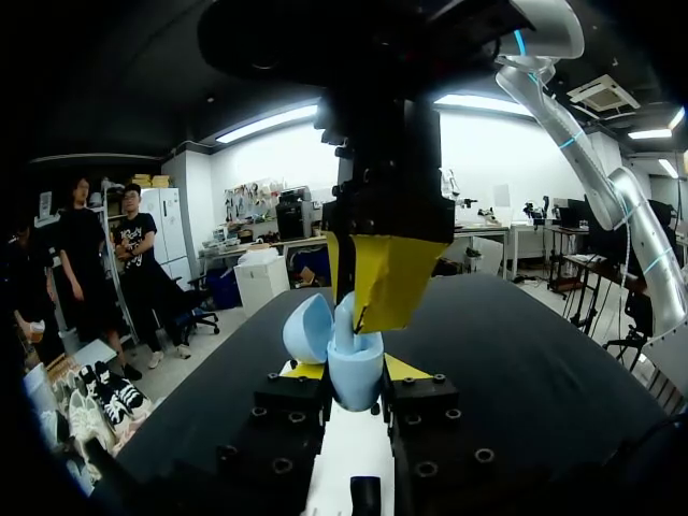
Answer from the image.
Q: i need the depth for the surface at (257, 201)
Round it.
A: 124 in
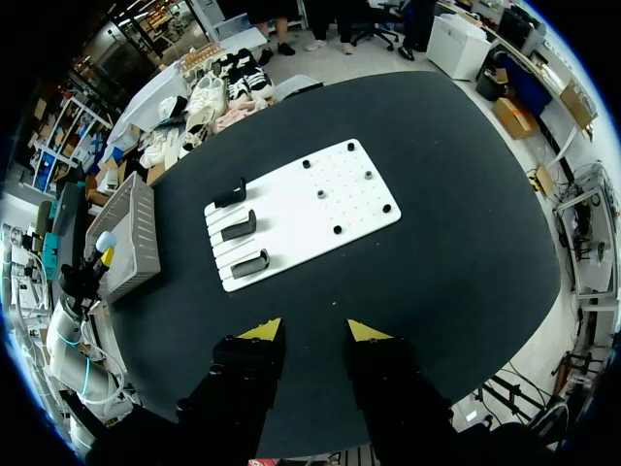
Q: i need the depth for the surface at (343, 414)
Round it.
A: 10 in
